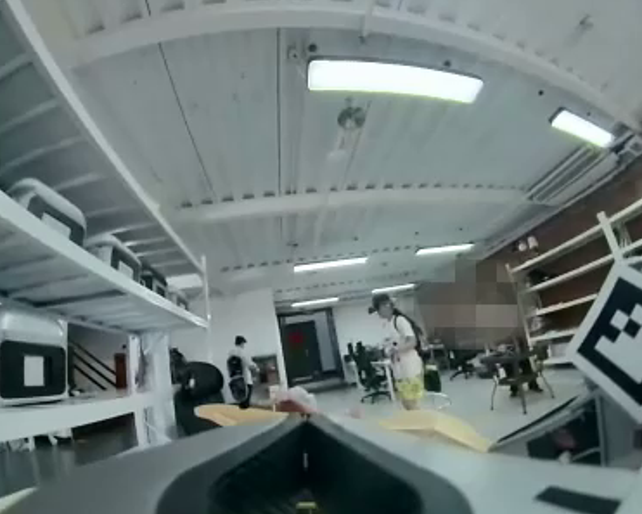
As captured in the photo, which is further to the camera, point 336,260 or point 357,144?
point 336,260

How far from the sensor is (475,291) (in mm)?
4681

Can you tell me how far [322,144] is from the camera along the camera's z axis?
7.654ft

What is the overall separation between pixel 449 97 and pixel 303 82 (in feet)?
3.284

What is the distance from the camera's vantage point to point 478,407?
273.3 cm

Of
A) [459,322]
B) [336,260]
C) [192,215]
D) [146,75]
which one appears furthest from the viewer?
[459,322]

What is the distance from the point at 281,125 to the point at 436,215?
2.896m

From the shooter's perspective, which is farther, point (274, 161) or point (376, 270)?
point (376, 270)

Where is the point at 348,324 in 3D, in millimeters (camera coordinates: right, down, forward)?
(602, 1444, 5433)

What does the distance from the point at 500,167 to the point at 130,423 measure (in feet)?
21.539

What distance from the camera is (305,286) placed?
5363 mm

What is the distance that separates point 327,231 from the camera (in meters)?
3.892

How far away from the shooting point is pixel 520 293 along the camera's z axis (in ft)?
13.143

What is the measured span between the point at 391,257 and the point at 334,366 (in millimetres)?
2532

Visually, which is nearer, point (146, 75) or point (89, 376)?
point (146, 75)

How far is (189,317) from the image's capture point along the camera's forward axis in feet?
4.609

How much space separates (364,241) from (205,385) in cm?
373.7

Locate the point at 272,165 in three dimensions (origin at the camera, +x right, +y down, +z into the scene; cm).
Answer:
(-46.0, -89.3, 245.0)

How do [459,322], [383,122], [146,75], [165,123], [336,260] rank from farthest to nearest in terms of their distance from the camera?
[459,322] → [336,260] → [383,122] → [165,123] → [146,75]

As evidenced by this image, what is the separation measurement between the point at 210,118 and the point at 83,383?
14.201ft

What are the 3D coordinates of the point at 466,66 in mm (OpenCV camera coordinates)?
(1136, -1513, 1700)

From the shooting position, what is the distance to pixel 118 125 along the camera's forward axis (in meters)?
1.581

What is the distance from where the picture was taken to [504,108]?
2092 millimetres
